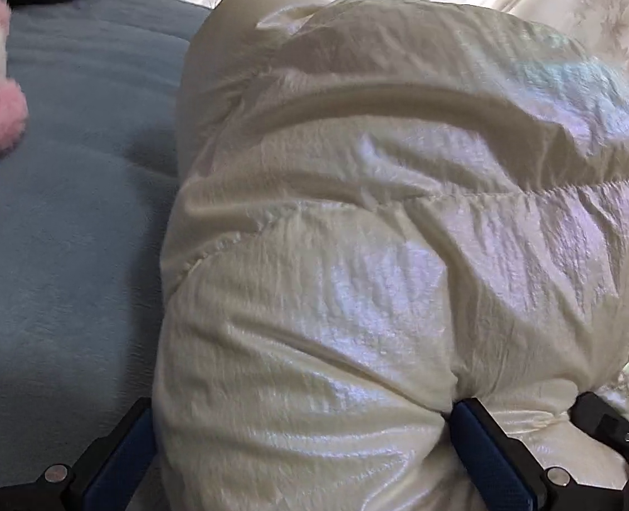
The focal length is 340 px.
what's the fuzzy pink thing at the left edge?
Part of something fluffy, maybe a plush toy
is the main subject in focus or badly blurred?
Mostly in focus, slightly soft
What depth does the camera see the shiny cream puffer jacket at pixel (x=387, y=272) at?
about 3.3 inches
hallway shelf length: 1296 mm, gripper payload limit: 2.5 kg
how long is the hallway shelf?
1296 mm
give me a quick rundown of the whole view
A puffy, pearly cream quilted item fills most of the frame, lying on a grey-blue soft surface. Black gripper fingers with dark blue pads come in from the bottom edge, and a bit of something pink and fluffy shows at the left edge.
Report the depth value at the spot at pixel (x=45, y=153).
about 6.2 inches
